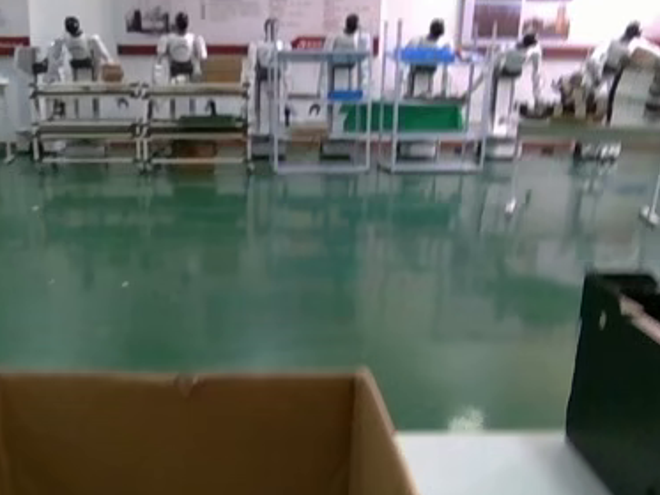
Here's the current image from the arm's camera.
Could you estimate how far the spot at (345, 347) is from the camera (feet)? 8.9 feet.
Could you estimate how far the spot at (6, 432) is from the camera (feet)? 1.4 feet.
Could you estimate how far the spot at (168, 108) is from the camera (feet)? 21.3 feet.
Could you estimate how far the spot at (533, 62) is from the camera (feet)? 22.8 feet.
